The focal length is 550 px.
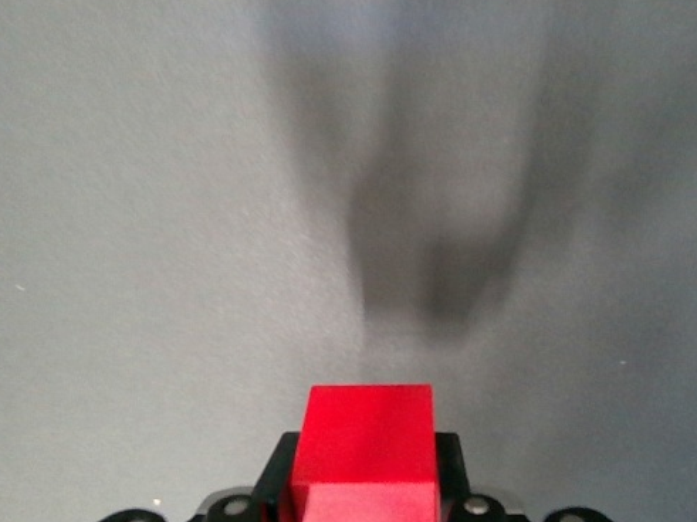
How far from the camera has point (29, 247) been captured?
0.195 metres

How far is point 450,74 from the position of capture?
152 millimetres

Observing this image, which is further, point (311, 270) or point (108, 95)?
point (311, 270)

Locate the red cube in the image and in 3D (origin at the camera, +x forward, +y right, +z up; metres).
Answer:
(365, 480), at (0.123, 0.004, -0.050)

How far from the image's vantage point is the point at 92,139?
0.568ft

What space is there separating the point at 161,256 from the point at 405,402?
9.9cm

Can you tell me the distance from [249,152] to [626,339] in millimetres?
145

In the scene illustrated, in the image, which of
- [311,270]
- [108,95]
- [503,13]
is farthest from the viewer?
[311,270]

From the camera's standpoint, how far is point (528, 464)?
22.5cm

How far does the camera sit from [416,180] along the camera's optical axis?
16.8 centimetres

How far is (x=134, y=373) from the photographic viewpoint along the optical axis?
22.0 cm

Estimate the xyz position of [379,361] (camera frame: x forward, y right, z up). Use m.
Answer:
(0.205, 0.012, -0.038)

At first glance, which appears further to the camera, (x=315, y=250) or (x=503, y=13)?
(x=315, y=250)

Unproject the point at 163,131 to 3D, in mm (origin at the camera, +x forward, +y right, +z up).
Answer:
(170, -55, 39)

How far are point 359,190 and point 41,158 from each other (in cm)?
9.9

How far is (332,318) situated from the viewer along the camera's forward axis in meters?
0.198

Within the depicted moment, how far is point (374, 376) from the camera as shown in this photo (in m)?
0.209

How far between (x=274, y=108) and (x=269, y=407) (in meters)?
0.120
